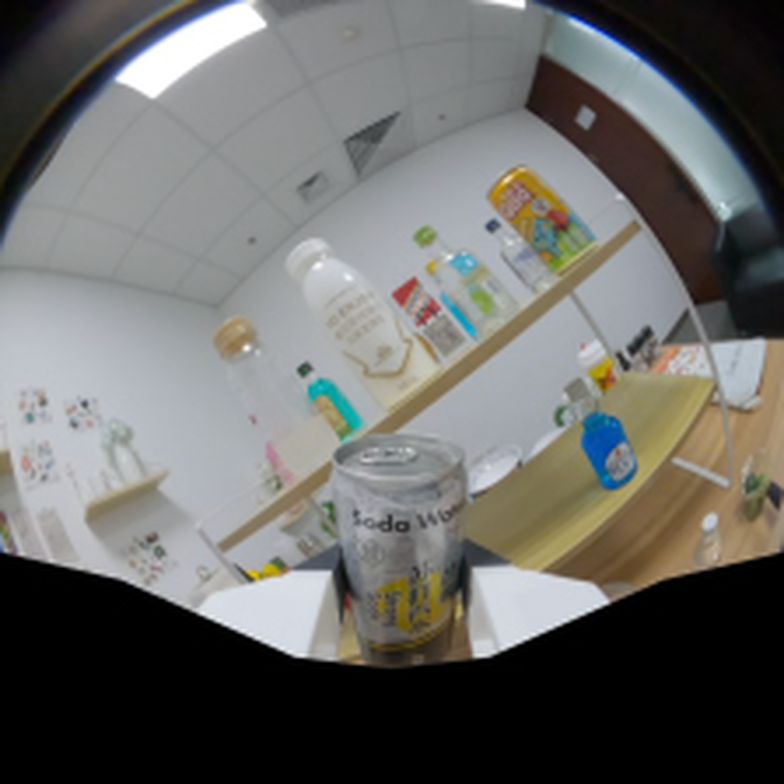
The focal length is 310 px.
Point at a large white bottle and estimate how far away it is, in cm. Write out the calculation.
Location: (358, 320)
Edges: (331, 337), (381, 298)
Size in the image = √((381 − 331)² + (337 − 298)²) = 63 px
Actual size ≈ 4.5 cm
Distance from the camera = focal length × actual size / size in the image = 310 × 4.5 / 63 = 22.1 cm
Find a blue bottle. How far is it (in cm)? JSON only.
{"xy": [607, 442], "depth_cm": 19.1}
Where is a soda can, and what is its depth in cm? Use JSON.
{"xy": [397, 498], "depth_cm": 8.9}
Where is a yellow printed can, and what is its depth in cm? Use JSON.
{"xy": [519, 197], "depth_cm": 18.7}
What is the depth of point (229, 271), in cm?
190.9
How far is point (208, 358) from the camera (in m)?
1.694
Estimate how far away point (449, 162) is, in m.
1.878
